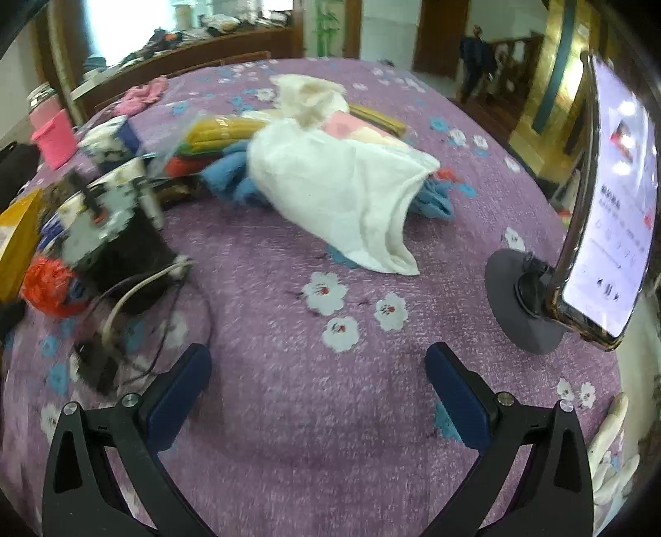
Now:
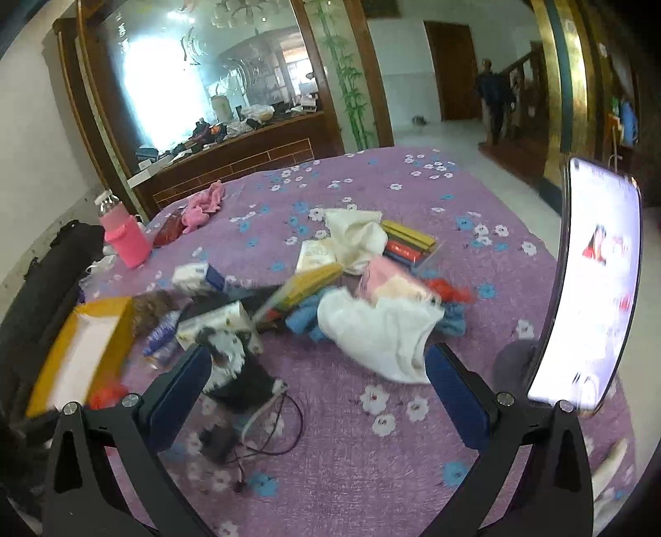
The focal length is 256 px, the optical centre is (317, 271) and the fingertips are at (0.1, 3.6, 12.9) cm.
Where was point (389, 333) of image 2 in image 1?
[353, 185]
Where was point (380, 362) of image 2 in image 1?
[337, 230]
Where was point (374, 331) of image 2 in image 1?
[332, 177]
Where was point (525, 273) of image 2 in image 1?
[510, 185]
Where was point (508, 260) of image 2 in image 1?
[490, 166]
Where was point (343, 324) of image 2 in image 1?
[286, 159]
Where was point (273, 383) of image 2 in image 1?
[174, 260]
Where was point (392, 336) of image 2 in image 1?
[357, 190]
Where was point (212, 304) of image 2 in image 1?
[115, 166]
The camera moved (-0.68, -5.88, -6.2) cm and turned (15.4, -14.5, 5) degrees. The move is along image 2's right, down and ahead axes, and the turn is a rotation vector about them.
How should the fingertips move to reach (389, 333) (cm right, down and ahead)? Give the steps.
In image 1: (353, 185)
Lens distortion: too large to triangulate
Depth by eye ≈ 17.5 cm
Right of the camera ≈ 5.2 cm
Down from the camera ≈ 4.5 cm
From the fingertips = (right, down, depth) - fingertips = (5.2, 4.5, 17.5) - (0.1, 3.6, 12.9) = (5.1, 0.9, 4.6) cm
Would the fingertips close on that exact spot? no
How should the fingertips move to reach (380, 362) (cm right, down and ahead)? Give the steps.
In image 1: (337, 230)
Lens distortion: too large to triangulate
Depth by eye ≈ 17.8 cm
Right of the camera ≈ 4.7 cm
Down from the camera ≈ 6.9 cm
From the fingertips = (right, down, depth) - fingertips = (4.7, 6.9, 17.8) - (0.1, 3.6, 12.9) = (4.6, 3.3, 4.9) cm
Would the fingertips close on that exact spot? no
